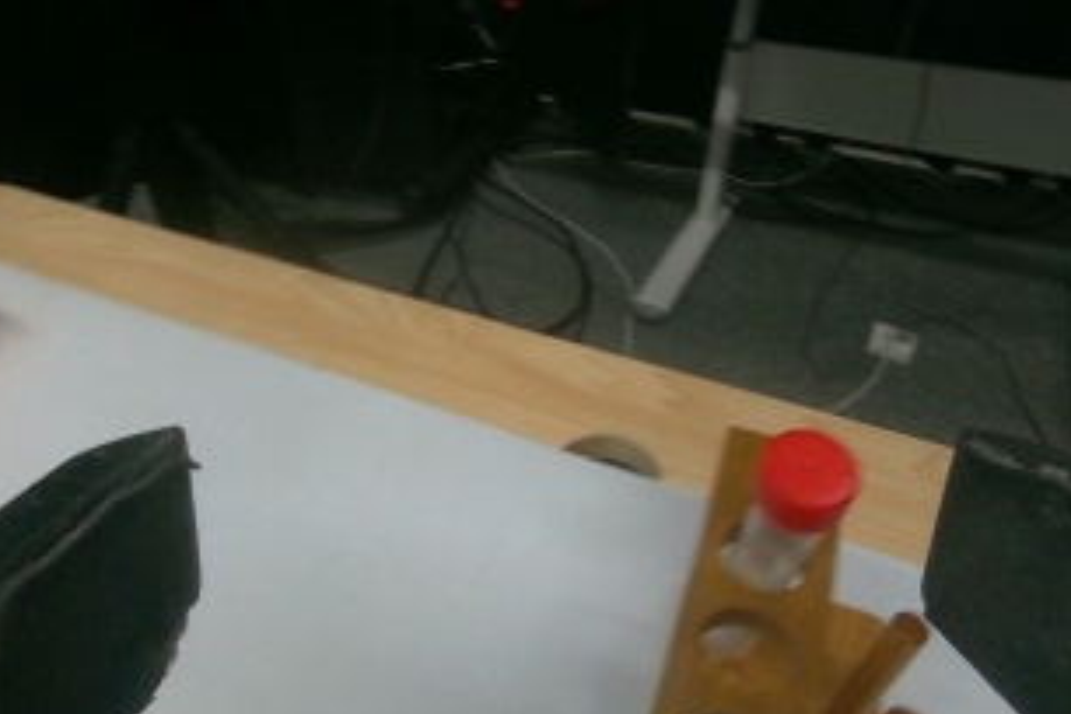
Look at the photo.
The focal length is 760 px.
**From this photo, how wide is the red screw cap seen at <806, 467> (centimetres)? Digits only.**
2.0

